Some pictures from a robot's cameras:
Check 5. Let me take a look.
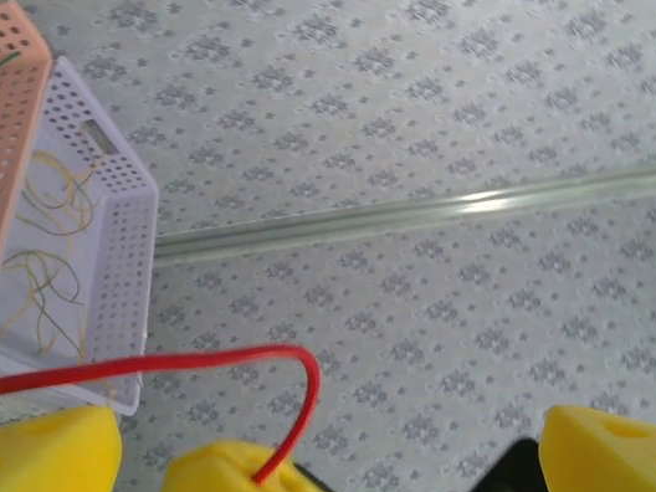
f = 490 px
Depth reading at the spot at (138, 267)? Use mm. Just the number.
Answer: 663
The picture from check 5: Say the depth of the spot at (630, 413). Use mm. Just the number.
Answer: 665
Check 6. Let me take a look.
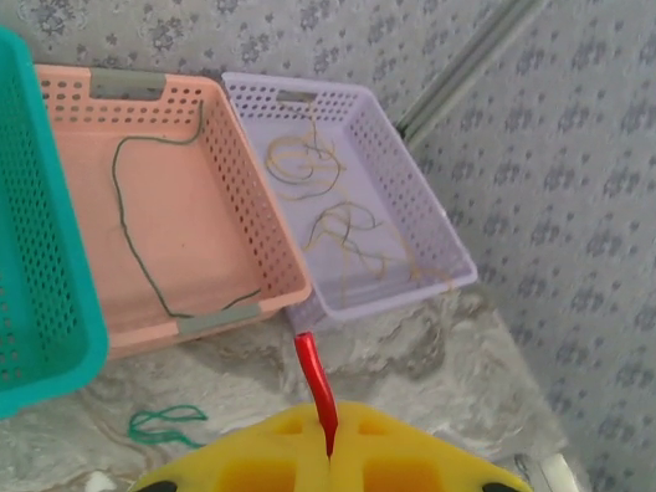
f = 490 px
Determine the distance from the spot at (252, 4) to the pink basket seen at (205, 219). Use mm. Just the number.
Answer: 258
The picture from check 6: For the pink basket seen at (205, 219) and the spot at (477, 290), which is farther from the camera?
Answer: spot at (477, 290)
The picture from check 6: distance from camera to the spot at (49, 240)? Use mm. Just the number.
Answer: 384
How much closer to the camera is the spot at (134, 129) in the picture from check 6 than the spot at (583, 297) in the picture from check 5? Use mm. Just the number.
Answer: 185
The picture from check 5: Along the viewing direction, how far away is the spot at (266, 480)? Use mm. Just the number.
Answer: 115
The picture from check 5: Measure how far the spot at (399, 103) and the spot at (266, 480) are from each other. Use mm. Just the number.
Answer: 623
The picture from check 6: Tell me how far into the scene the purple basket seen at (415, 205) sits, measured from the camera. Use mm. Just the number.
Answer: 697
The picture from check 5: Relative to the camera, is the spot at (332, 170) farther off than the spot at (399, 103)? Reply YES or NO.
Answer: YES
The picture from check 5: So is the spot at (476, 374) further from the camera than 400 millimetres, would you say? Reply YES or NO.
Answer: YES
